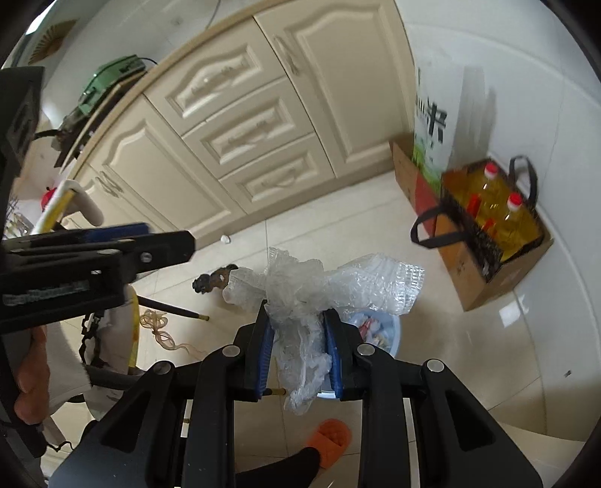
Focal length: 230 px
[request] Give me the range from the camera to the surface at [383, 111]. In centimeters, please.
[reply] roughly 66.1 cm
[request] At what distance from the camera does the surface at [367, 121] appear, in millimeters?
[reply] roughly 691 mm
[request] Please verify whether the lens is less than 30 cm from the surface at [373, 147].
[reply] no
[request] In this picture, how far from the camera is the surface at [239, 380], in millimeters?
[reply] roughly 64 mm
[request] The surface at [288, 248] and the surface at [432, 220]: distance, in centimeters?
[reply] roughly 53.8 cm
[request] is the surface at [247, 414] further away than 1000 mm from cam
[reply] no
